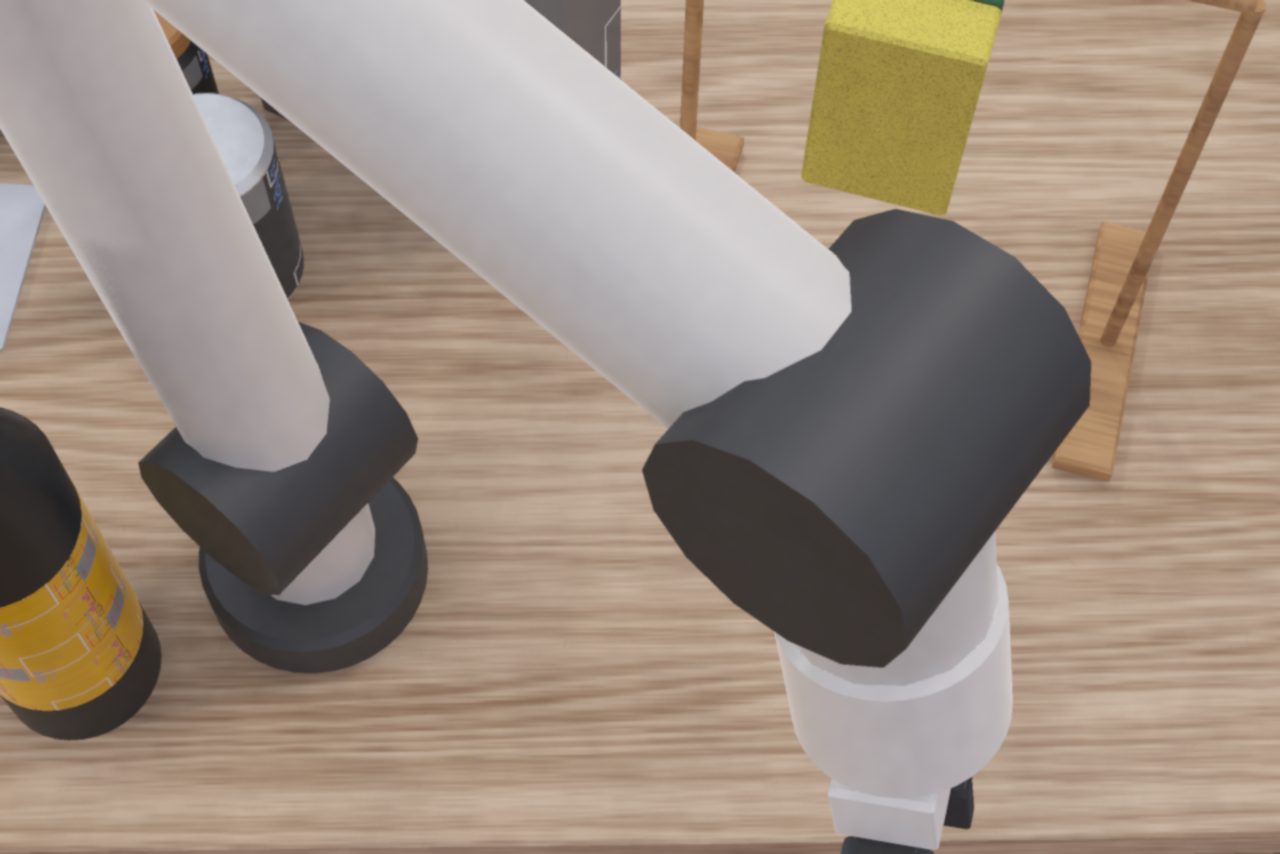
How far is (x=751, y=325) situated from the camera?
17.42 inches

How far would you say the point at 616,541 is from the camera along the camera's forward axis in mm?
905

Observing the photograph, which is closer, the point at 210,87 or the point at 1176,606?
the point at 1176,606

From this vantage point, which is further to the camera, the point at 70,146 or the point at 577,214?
the point at 70,146

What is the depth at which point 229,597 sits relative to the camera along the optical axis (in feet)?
2.785

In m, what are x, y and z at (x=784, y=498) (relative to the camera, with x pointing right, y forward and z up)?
(0.035, 0.426, -0.017)

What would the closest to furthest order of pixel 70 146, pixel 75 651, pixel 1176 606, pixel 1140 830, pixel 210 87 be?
pixel 70 146, pixel 75 651, pixel 1140 830, pixel 1176 606, pixel 210 87

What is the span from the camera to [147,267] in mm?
642

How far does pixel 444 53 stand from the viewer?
442 millimetres

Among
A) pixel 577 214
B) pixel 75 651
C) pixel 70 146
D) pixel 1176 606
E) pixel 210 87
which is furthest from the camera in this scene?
pixel 210 87

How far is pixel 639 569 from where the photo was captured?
89.7cm

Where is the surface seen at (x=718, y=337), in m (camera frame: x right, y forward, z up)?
(0.020, 0.443, 0.022)

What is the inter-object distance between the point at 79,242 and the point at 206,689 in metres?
0.297

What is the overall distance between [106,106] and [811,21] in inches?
23.11

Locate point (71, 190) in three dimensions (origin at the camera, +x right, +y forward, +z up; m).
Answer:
(-0.195, 0.611, 0.081)

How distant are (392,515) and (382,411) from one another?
0.112m

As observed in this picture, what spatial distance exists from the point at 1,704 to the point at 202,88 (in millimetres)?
335

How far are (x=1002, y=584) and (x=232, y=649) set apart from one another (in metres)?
0.470

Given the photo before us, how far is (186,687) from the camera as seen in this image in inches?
33.97

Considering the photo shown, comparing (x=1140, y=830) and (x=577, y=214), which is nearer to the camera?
(x=577, y=214)

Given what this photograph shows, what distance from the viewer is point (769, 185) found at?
1020mm

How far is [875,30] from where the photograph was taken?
757 mm

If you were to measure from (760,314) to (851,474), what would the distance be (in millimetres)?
48
